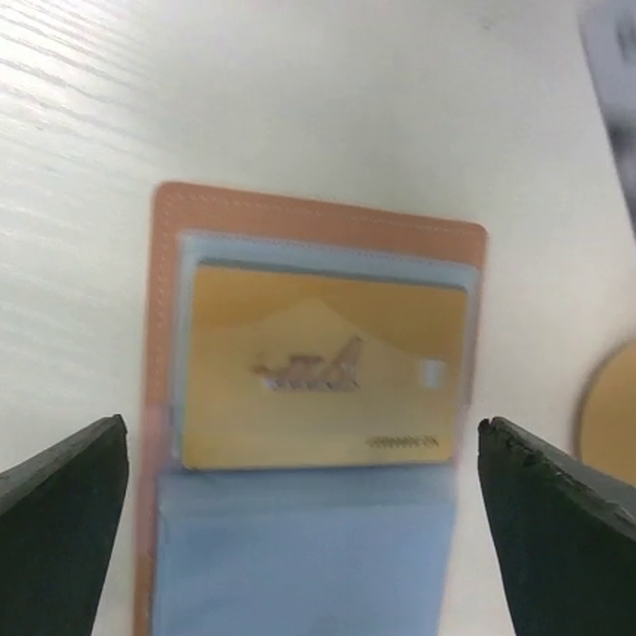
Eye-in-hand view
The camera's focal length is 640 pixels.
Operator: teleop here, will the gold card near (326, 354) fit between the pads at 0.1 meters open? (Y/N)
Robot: Y
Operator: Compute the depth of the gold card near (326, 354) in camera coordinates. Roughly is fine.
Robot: Roughly 7 inches from the viewpoint.
